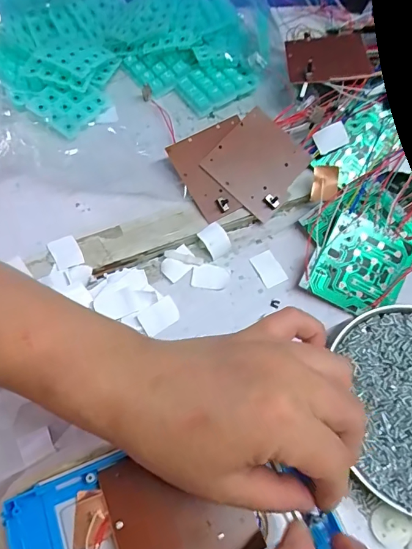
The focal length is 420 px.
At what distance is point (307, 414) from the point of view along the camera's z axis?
0.597 ft

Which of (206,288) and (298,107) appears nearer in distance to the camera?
(206,288)

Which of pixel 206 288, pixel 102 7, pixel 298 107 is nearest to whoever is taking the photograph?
pixel 206 288

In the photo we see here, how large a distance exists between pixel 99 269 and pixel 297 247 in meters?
0.163

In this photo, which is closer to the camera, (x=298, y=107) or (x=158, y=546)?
(x=158, y=546)

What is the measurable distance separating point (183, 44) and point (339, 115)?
16.0 cm

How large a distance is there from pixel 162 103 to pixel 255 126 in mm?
106

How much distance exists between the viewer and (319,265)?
32.6 centimetres

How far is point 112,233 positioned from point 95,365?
160 mm

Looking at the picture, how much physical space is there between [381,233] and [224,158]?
14.2 cm

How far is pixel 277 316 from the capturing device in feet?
0.782

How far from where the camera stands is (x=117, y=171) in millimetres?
356

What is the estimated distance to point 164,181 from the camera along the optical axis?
359mm

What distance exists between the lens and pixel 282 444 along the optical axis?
17.8cm

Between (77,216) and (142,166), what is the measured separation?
71 millimetres

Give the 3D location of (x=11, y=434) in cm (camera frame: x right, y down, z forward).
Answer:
(-12.7, 10.4, 27.2)

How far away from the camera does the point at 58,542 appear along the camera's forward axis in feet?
0.742

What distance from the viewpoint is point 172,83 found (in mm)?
408

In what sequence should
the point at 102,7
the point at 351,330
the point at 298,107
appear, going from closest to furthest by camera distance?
the point at 351,330
the point at 298,107
the point at 102,7

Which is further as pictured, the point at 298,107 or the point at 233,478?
the point at 298,107

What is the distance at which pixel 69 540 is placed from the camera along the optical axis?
0.740 ft

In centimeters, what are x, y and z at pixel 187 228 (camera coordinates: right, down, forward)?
(-1.5, -3.8, 34.0)

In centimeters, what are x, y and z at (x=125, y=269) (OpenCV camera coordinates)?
(-6.4, -0.4, 32.9)
